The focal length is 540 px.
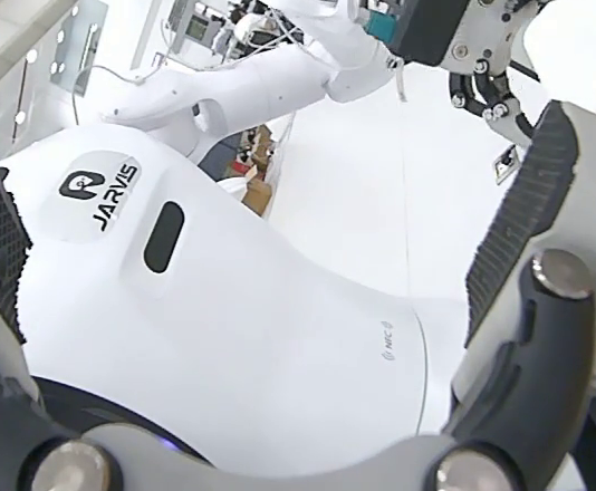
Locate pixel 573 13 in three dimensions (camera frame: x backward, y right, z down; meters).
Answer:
(-0.746, 0.408, -0.336)

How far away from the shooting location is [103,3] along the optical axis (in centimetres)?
551.8

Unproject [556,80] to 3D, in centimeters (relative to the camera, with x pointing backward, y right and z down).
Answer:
(-74.4, 36.8, -23.0)

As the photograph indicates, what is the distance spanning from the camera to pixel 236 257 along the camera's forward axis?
47.5 centimetres

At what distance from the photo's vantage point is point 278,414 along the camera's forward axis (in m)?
0.43

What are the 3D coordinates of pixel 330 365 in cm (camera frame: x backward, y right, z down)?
(-47.3, 2.2, 9.8)

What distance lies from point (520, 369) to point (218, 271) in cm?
39.7

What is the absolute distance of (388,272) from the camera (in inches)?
130.99

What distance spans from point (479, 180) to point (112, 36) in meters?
4.64

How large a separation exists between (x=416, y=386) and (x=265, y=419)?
14.0 cm

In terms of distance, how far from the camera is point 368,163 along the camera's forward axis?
401.8 centimetres

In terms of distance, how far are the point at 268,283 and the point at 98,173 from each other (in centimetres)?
17.1

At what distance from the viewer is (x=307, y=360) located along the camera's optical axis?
465 mm

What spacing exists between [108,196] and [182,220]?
6.4 cm

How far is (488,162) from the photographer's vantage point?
9.322ft

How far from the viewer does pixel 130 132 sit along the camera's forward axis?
487mm

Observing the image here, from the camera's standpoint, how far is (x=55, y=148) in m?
0.46

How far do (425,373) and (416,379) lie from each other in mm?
12
